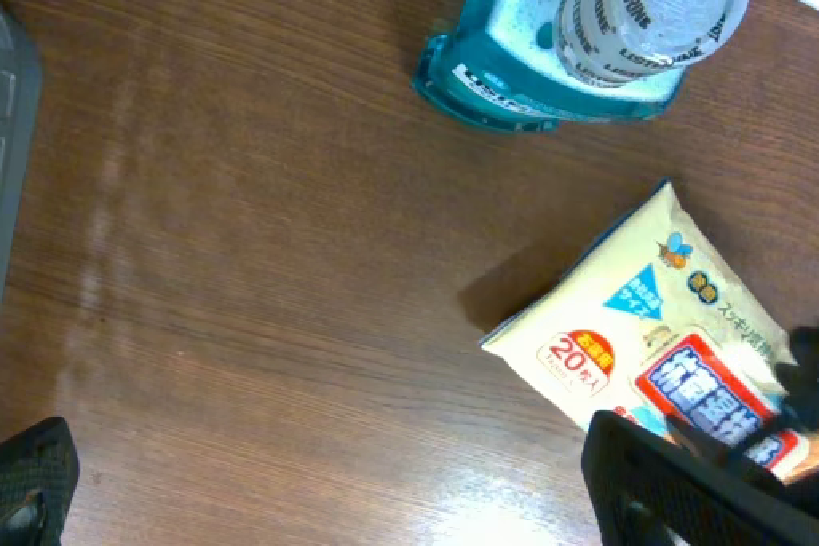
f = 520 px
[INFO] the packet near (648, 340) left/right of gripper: Right.
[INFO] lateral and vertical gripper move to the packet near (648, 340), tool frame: 175 millimetres to the right, 93 millimetres down.
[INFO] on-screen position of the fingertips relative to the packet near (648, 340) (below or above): Below.
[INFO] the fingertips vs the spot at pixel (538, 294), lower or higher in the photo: Lower.
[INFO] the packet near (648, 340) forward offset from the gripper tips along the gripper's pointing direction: 165 millimetres.
